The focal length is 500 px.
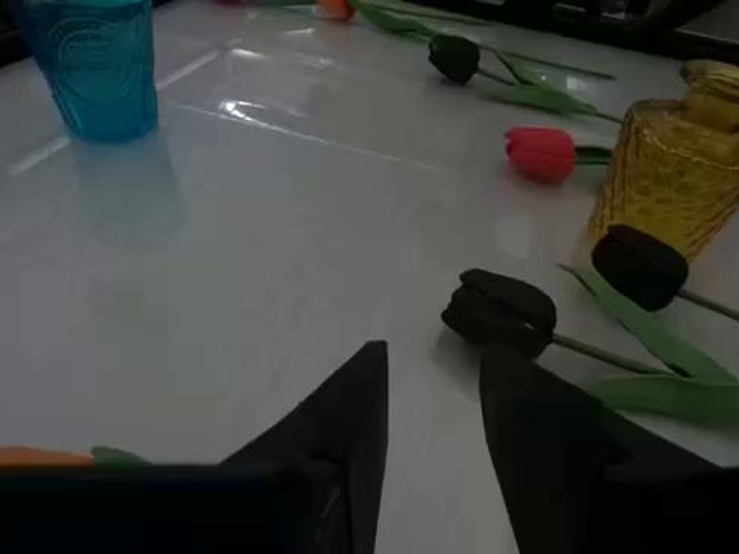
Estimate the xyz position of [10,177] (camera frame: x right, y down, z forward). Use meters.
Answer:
(-0.198, -0.055, 0.282)

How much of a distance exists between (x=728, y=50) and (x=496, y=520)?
69.5cm

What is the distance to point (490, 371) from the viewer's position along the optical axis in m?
0.10

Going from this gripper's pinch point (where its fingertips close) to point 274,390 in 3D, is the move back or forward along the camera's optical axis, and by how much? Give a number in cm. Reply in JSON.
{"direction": "forward", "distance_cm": 8.8}

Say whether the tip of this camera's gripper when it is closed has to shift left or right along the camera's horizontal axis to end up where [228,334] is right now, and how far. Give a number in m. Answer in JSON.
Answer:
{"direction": "left", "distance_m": 0.075}

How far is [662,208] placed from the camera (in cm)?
23.9

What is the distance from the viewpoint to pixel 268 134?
0.35 m

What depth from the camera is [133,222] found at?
0.865ft

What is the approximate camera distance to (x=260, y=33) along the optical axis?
1.611 ft

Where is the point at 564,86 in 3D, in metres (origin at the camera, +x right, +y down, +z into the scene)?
(0.189, -0.184, 0.474)

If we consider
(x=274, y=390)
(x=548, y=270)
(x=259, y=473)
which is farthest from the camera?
(x=548, y=270)

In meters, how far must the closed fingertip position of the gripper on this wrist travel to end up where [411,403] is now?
0.09

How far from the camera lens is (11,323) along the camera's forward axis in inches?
8.22

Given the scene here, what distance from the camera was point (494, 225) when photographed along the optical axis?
0.962ft

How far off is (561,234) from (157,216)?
229 millimetres

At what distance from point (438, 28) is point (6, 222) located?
478 mm

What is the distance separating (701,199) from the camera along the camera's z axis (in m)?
0.23

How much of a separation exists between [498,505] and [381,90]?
346mm

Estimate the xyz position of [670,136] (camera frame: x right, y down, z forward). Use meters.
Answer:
(0.145, -0.068, 0.232)

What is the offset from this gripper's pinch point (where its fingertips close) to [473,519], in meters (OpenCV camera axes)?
(0.020, 0.062, 0.058)

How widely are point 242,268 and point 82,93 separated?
0.15 metres

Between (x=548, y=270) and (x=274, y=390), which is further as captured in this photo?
(x=548, y=270)

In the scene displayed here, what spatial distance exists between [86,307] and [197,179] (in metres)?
0.11

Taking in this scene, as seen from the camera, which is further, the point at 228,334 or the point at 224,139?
the point at 224,139

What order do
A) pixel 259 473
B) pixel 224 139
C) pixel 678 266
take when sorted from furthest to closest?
1. pixel 224 139
2. pixel 678 266
3. pixel 259 473

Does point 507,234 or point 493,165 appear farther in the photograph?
point 493,165

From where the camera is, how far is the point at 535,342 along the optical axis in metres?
0.20
